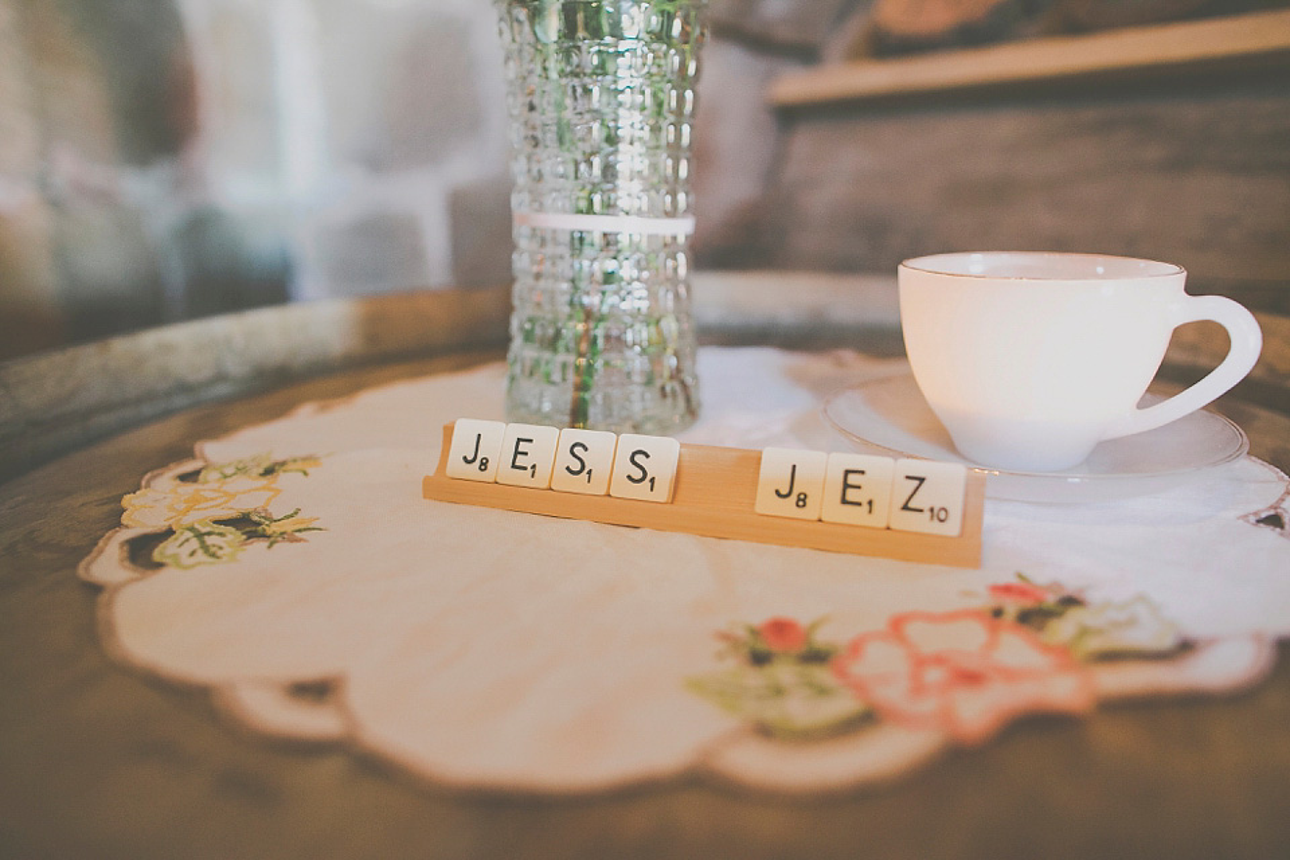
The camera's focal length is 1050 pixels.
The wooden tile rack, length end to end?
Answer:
I'd put the wooden tile rack at 17.0cm.
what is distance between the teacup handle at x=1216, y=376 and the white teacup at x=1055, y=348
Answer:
It's about 5.5cm.
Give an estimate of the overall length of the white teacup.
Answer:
I'd guess 11.2cm.
